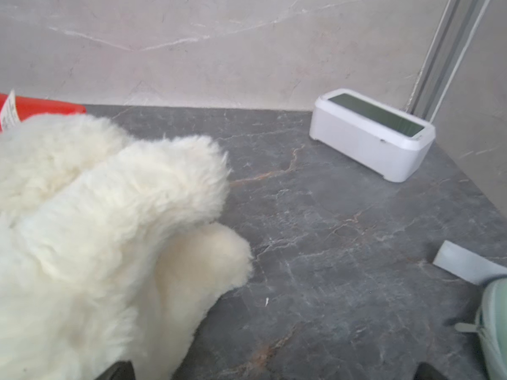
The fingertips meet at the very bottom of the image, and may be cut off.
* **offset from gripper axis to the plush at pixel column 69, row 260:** left by 7.0 centimeters / up by 2.9 centimeters
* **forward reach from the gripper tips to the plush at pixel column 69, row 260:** 1.9 centimeters
